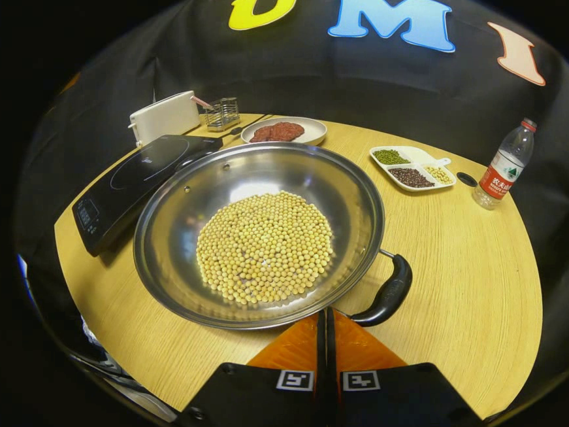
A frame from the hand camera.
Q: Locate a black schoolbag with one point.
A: I don't see any black schoolbag in this image.
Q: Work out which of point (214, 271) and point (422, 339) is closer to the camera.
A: Point (422, 339), by the look of it.
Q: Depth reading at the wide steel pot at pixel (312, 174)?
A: That's 11.1 in.
